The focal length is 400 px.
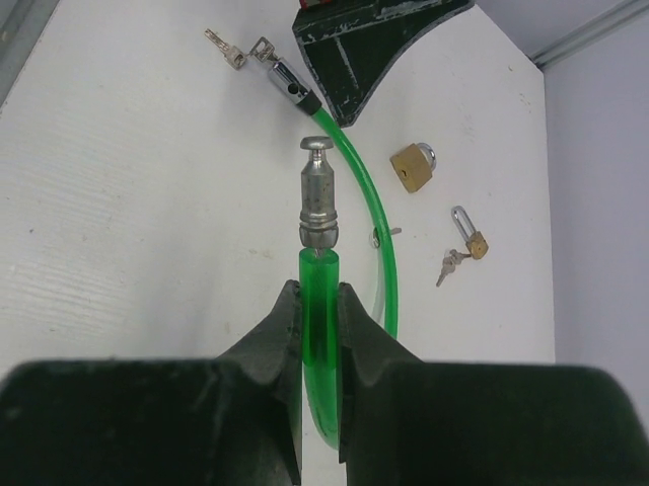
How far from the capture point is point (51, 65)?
270 mm

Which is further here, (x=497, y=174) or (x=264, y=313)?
(x=497, y=174)

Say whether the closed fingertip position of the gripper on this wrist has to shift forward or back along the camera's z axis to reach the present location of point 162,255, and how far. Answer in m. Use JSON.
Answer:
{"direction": "forward", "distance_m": 0.140}

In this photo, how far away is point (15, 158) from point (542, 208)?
692 mm

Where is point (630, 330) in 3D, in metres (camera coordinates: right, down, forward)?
(0.429, 0.120, 0.551)

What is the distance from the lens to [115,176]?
28.1cm

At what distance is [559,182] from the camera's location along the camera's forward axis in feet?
2.290

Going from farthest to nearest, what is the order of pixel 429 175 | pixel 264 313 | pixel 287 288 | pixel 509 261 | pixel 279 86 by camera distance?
pixel 509 261, pixel 429 175, pixel 279 86, pixel 264 313, pixel 287 288

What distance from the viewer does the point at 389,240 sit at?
41.7cm

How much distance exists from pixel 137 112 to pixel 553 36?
833mm

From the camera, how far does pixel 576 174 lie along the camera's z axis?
2.252 feet

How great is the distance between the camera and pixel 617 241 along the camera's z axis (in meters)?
0.600

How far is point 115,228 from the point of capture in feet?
0.901

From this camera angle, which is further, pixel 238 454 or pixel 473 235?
pixel 473 235

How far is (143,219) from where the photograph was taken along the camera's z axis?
287mm

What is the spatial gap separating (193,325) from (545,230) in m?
0.589

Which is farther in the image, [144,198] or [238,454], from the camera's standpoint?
[144,198]

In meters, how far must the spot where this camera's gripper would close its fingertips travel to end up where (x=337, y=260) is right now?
0.027

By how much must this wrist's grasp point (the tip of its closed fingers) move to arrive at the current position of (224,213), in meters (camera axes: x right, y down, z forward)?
(-0.082, -0.045, 0.175)

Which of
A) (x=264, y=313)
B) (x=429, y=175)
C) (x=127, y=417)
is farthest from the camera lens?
(x=429, y=175)

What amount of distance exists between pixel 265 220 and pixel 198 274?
7.7 centimetres

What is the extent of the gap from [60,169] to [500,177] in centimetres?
55.8

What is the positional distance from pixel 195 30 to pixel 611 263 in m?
0.644

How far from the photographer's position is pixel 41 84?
0.265 metres

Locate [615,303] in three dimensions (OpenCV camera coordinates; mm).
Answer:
(426, 85, 576)

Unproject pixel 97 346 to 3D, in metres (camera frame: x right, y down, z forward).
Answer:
(-0.149, 0.066, 0.255)

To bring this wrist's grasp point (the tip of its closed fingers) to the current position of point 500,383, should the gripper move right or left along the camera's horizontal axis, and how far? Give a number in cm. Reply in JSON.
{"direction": "right", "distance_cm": 1.7}
